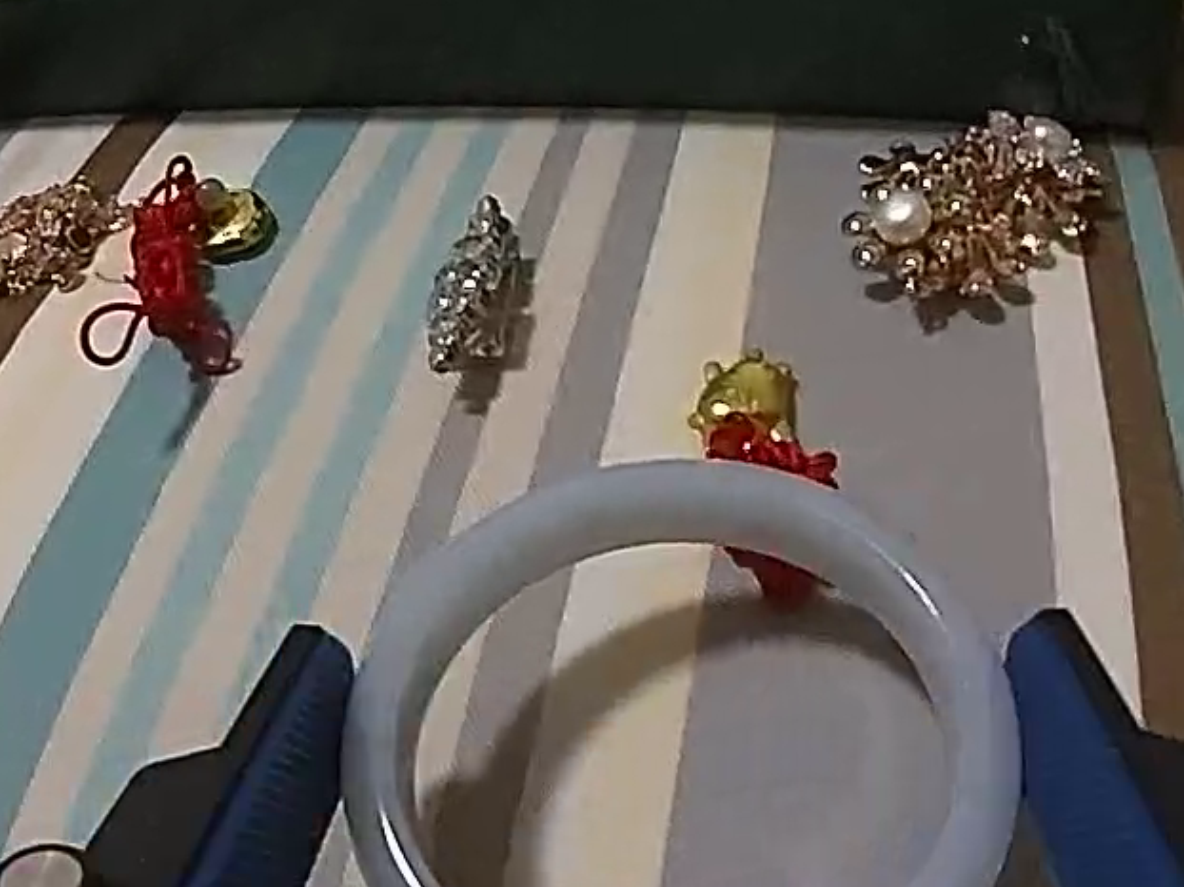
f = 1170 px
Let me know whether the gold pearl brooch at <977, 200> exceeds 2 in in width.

no

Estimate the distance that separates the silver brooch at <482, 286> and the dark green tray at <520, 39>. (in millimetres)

62 mm

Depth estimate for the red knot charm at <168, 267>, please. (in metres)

0.191 m

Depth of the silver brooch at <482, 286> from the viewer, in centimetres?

18.8 cm

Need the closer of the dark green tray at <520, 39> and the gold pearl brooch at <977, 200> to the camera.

the gold pearl brooch

